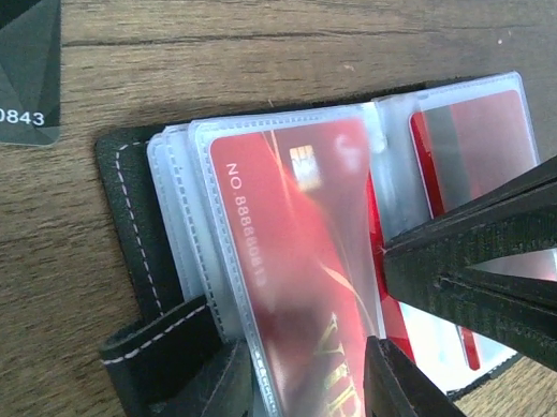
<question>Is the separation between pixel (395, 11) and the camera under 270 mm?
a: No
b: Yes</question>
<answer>b</answer>
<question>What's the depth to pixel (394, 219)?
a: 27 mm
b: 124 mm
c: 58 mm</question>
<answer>b</answer>
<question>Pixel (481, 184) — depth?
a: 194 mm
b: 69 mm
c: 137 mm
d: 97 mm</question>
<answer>c</answer>
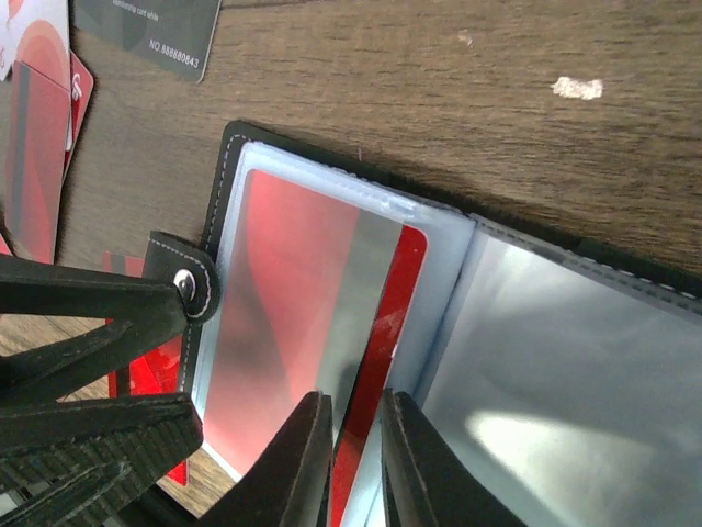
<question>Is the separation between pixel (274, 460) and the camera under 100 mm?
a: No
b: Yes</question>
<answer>b</answer>
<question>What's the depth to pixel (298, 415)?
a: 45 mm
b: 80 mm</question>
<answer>b</answer>
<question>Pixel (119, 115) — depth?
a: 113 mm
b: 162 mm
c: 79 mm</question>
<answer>b</answer>
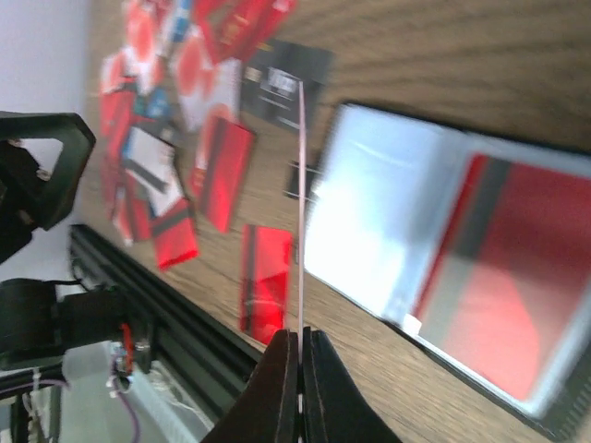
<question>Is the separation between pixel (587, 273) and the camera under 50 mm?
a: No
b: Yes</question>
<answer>a</answer>
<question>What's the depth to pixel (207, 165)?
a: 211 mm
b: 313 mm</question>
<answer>b</answer>
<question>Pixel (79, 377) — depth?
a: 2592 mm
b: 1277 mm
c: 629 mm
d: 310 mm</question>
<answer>c</answer>
